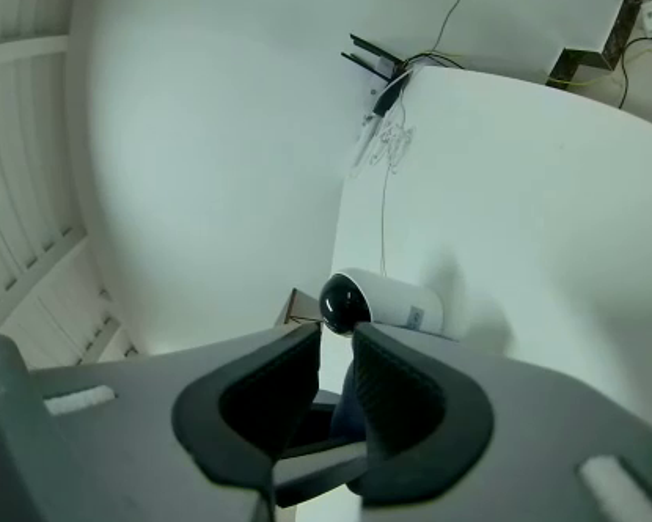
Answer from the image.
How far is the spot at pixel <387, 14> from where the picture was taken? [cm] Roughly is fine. 58
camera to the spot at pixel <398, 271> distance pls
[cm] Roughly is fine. 34
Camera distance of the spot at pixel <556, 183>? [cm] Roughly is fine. 12
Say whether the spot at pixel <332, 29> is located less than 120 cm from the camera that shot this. yes
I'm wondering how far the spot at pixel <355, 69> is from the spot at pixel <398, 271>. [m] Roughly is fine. 0.89
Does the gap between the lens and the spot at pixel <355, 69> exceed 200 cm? no
